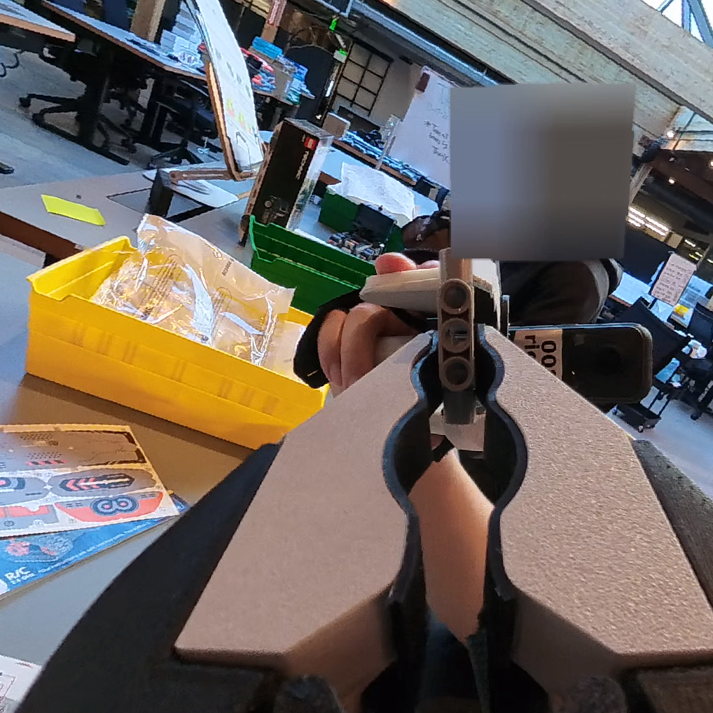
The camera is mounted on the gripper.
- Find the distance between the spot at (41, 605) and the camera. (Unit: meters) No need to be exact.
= 0.41
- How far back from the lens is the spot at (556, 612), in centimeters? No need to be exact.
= 6
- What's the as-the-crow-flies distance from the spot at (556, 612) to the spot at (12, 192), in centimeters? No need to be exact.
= 110
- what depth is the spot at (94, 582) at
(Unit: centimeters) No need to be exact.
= 43
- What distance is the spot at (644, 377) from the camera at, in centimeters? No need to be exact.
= 29
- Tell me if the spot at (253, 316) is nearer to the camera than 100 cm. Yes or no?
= Yes
